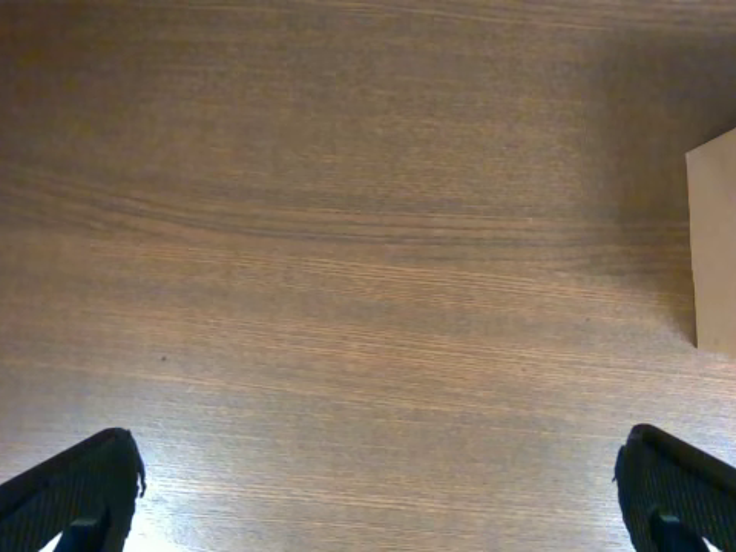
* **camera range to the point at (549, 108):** 33.8cm
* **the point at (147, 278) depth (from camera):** 36.0cm
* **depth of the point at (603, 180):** 33.2cm
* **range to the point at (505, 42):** 34.3cm
